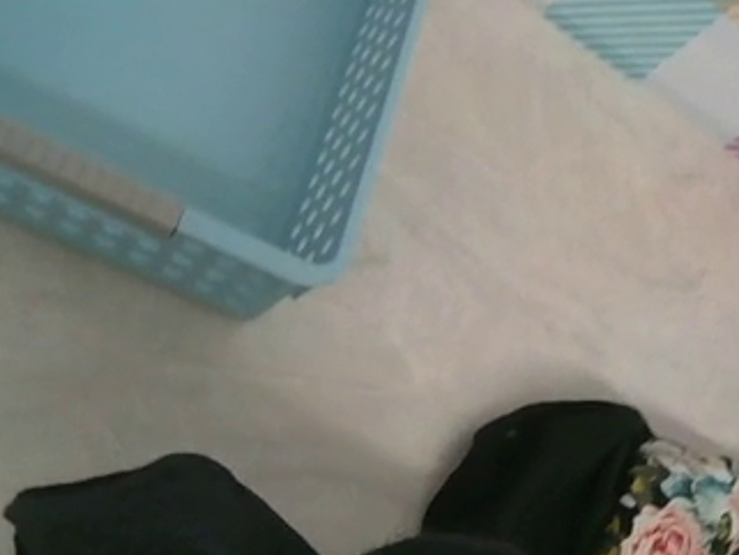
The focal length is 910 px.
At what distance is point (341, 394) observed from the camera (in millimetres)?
426

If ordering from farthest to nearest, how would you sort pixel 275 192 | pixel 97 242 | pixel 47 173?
1. pixel 275 192
2. pixel 97 242
3. pixel 47 173

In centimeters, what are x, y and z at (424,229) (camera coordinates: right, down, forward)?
(3.0, -2.6, 48.7)

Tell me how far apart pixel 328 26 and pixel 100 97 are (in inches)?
5.52

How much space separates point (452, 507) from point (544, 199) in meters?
0.205

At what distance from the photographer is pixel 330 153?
431 millimetres

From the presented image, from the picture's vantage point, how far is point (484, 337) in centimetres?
47.8

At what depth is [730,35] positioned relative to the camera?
577 millimetres

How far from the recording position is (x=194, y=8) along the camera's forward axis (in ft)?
1.527

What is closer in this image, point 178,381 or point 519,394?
point 178,381

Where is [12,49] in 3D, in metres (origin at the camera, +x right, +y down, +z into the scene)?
(-0.158, -0.101, 0.411)

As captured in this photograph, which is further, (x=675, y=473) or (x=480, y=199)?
(x=480, y=199)

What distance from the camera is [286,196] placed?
449 mm

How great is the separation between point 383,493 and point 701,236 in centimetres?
30.9

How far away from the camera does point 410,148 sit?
1.652 feet

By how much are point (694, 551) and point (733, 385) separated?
168 millimetres

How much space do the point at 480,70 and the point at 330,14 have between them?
102 mm

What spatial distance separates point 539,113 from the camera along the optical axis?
56.4 cm

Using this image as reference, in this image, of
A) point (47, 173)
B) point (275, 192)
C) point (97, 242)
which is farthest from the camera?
point (275, 192)

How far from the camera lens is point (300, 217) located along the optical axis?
0.425 metres

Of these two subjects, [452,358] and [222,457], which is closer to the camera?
[222,457]

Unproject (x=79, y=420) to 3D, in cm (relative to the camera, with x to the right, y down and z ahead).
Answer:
(-11.5, 5.7, 36.8)

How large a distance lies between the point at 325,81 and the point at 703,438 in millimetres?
302
